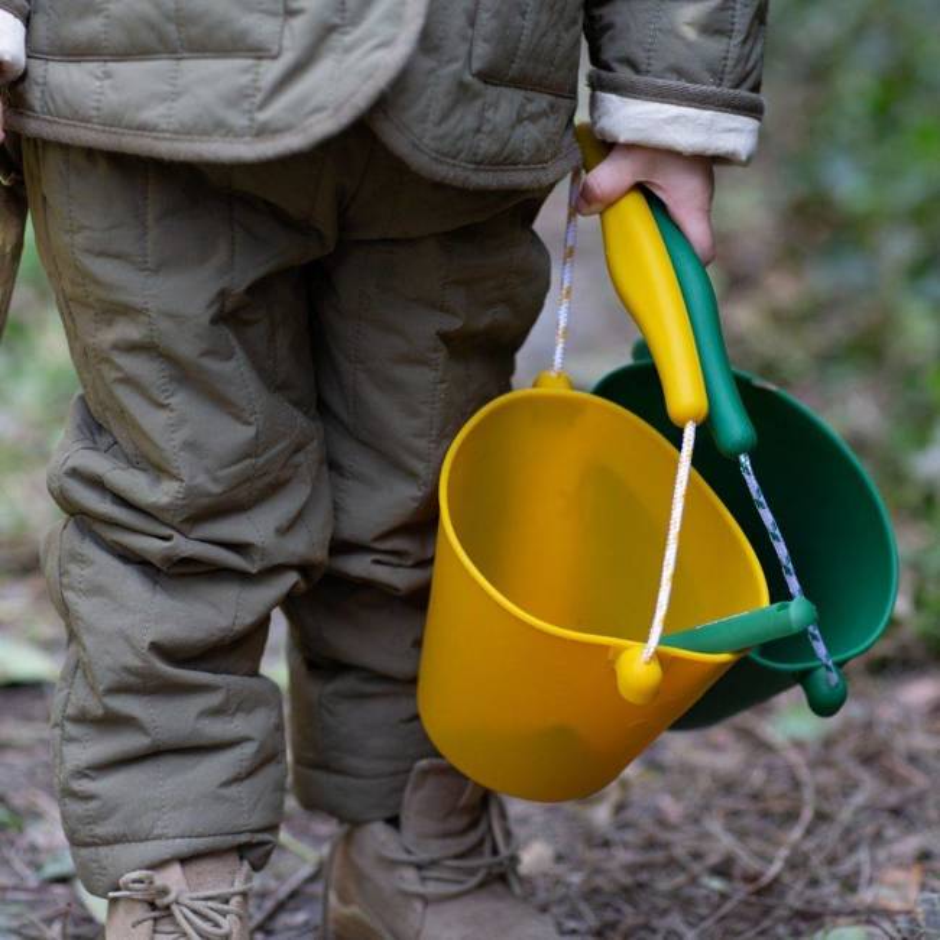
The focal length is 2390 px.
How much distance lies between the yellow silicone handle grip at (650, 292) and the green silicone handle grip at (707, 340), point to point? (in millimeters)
Somewhere around 34 millimeters.
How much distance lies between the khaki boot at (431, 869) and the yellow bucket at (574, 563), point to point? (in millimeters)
Somewhere around 167 millimeters.
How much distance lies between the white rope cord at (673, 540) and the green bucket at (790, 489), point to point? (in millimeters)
Somewhere around 176 millimeters.
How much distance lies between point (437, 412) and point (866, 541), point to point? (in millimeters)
Somewhere around 219 millimeters.
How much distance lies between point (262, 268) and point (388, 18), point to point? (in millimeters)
Somewhere around 129 millimeters.
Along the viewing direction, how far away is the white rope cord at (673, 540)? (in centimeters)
It's about 101.7 centimeters away.
